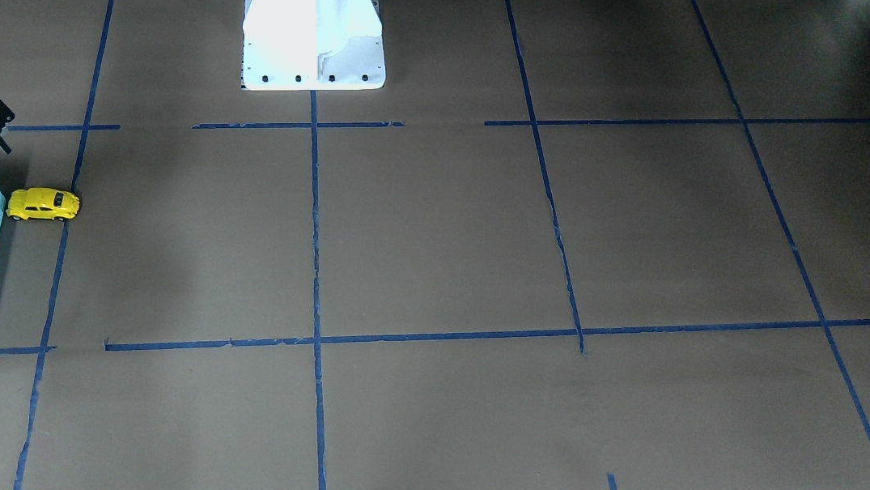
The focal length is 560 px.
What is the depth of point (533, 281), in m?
0.89
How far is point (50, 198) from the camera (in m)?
0.87
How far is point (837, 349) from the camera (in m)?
0.87
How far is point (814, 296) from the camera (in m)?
0.90
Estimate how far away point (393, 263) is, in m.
0.89
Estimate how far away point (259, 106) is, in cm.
100.9
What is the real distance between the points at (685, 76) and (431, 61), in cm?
49.1
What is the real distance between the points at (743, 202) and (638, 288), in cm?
27.6
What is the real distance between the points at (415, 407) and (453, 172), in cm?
41.2
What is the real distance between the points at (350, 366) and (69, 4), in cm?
89.7
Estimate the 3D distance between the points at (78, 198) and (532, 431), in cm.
79.0
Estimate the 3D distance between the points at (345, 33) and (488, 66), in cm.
28.0
